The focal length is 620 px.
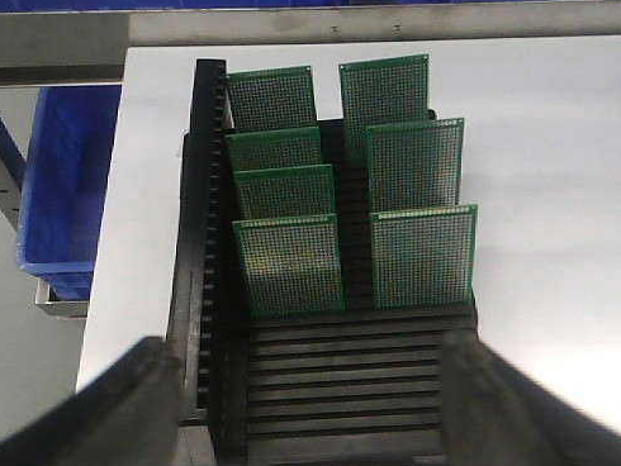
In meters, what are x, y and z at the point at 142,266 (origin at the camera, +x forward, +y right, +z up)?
(0.436, -0.118, -0.024)

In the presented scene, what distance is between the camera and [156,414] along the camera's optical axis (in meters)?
0.10

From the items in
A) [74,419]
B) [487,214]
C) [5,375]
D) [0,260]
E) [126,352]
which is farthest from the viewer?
[0,260]

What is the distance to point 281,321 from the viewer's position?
392 mm

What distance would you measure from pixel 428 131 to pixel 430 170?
1.16 inches

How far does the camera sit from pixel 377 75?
1.364ft

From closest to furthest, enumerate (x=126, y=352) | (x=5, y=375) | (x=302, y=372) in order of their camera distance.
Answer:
1. (x=126, y=352)
2. (x=302, y=372)
3. (x=5, y=375)

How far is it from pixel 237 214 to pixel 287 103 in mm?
90

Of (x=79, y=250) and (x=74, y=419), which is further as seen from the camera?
(x=79, y=250)

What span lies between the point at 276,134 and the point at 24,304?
1065mm

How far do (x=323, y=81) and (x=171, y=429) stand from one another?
0.46 metres

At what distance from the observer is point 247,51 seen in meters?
0.56

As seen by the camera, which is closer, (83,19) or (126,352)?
(126,352)

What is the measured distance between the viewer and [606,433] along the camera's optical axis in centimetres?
8.2

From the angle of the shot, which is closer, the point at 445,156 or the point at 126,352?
the point at 126,352

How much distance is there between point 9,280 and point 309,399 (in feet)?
3.69

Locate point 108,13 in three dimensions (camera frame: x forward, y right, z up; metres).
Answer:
(0.530, -0.172, 0.187)

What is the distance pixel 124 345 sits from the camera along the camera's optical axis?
15.95 inches

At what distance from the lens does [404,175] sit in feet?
1.32

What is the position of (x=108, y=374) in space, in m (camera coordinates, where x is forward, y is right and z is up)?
(0.099, -0.032, -0.022)

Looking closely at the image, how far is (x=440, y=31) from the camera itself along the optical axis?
56.6 cm

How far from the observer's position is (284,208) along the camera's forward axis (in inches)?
15.21

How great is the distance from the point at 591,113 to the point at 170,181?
0.35 m
